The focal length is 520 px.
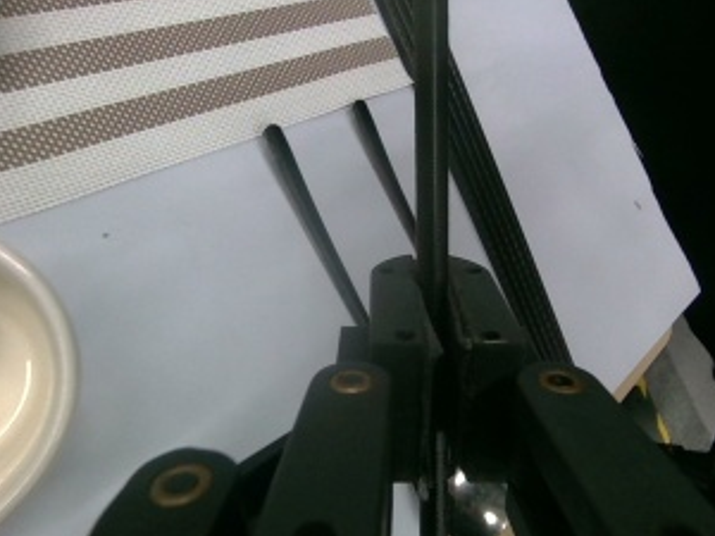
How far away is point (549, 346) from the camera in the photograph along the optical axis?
263 mm

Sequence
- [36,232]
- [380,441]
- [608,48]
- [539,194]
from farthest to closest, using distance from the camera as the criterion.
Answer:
[608,48], [539,194], [36,232], [380,441]

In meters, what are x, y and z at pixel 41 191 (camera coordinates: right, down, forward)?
(-0.097, -0.023, 0.161)

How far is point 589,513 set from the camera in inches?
2.01

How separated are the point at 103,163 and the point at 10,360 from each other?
0.219ft

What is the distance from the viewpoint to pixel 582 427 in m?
0.06

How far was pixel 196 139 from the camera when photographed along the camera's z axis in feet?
0.62

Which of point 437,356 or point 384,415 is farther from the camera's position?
point 437,356

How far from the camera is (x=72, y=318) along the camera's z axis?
0.524 feet

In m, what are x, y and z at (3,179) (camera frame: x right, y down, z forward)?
(-0.105, -0.026, 0.157)

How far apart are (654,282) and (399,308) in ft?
0.99

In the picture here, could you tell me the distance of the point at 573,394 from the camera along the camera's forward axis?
68mm

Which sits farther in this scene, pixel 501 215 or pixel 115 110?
pixel 501 215

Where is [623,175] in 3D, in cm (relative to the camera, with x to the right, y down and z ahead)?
(17.3, -6.1, 32.9)

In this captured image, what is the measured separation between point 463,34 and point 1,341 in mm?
248

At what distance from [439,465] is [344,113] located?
16.9 centimetres

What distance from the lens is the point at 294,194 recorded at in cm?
20.5

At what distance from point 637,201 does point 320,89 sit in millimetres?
232

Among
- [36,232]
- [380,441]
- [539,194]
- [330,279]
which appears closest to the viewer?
[380,441]

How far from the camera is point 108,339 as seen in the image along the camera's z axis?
0.16 m

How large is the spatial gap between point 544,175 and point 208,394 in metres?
0.21

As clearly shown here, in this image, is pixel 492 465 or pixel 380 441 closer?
pixel 380 441

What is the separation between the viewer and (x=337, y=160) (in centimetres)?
21.9
